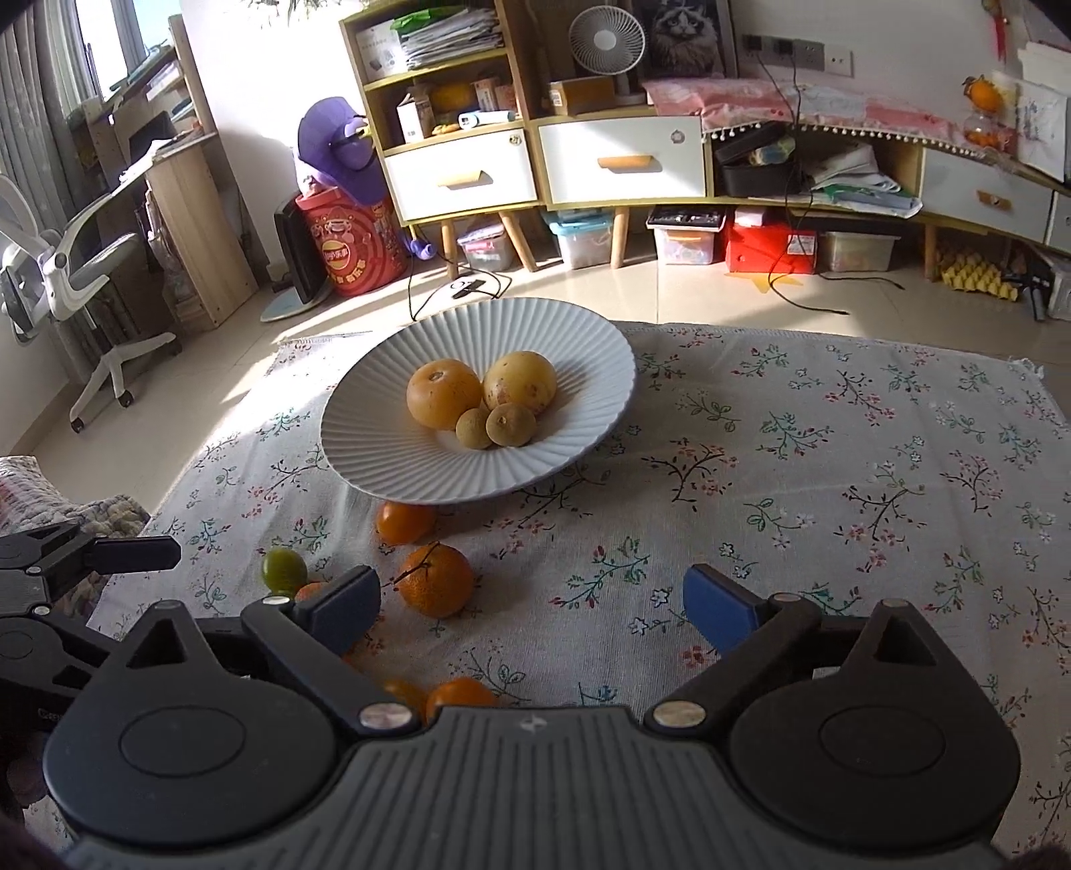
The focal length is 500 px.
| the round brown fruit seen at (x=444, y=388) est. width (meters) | 0.049 |
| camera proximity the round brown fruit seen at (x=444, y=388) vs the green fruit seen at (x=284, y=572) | green fruit |
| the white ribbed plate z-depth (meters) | 0.316 |
